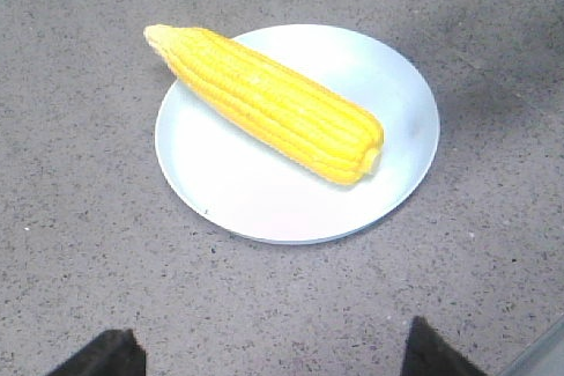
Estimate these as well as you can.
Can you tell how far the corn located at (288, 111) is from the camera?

It's 33.5 cm away.

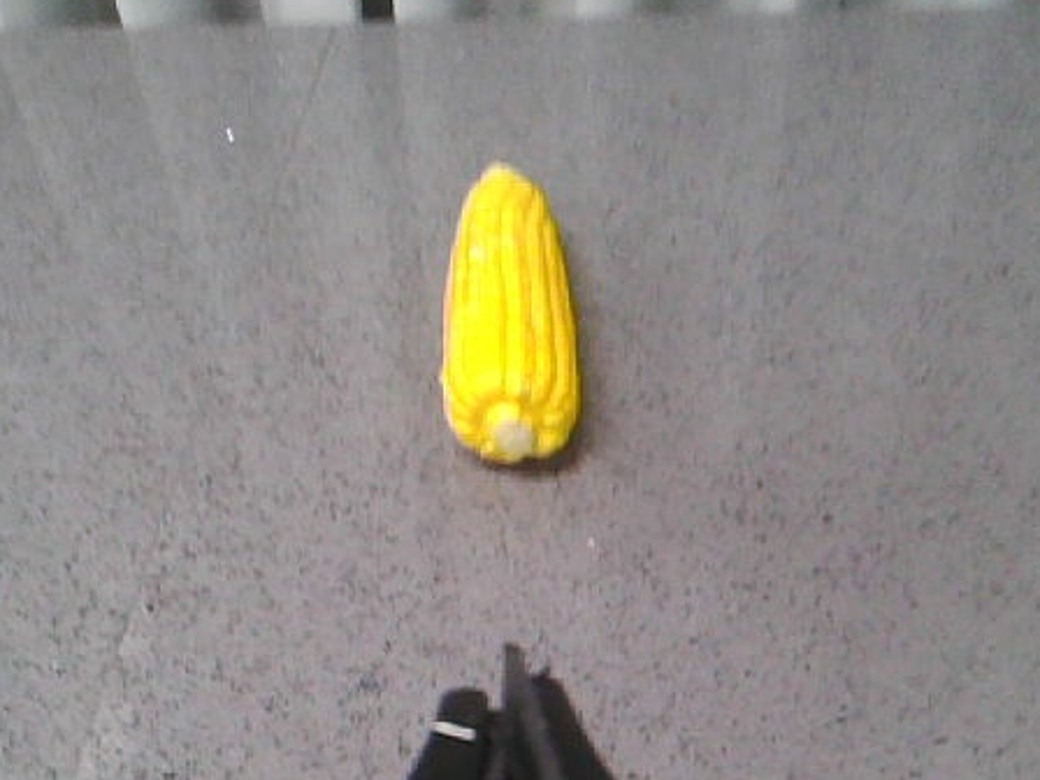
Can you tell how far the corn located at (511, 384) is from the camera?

It's 39.6 cm away.

